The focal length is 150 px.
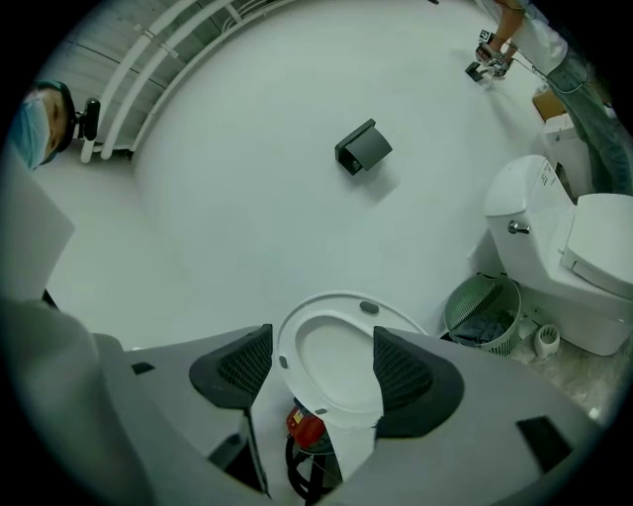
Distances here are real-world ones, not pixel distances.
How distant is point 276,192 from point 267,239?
0.21 meters

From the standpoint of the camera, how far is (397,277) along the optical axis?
1.979 feet

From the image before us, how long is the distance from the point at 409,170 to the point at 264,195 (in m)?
0.62

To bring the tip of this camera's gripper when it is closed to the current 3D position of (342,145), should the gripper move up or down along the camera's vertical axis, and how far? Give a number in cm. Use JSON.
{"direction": "up", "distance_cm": 41.3}

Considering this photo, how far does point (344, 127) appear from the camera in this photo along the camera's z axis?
51.0 cm

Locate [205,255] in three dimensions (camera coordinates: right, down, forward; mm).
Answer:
(-620, 10, 699)

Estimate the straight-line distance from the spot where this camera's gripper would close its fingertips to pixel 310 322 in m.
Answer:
0.25

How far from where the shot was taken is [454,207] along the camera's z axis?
1.684 ft

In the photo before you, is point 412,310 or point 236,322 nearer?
point 412,310

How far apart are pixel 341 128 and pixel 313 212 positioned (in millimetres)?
379

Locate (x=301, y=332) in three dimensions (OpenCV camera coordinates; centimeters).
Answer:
(-4.5, 19.2, 33.9)

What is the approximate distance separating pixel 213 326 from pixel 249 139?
3.267 feet

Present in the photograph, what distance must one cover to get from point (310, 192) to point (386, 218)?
0.32 metres

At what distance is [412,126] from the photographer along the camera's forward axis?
0.47 meters

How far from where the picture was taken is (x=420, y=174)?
0.51m

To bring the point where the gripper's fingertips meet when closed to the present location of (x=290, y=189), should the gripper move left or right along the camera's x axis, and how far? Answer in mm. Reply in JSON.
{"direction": "left", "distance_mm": 115}

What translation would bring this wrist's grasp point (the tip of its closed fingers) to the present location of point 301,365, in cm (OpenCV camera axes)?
(-4.2, 24.0, 23.3)

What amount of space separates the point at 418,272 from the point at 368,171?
47.6cm

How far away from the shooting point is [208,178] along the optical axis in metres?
0.62

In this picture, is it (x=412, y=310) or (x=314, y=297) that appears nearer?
(x=314, y=297)

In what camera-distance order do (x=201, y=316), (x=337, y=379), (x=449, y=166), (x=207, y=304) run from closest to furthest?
1. (x=337, y=379)
2. (x=449, y=166)
3. (x=201, y=316)
4. (x=207, y=304)

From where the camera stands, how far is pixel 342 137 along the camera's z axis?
52.1 centimetres

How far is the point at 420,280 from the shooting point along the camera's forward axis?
0.59 metres

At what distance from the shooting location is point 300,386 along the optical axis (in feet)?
1.10

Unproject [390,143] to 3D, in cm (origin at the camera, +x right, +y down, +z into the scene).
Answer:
(28.8, -45.1, 50.2)

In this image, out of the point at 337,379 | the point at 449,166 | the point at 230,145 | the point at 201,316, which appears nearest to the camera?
the point at 337,379

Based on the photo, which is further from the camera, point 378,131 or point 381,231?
point 381,231
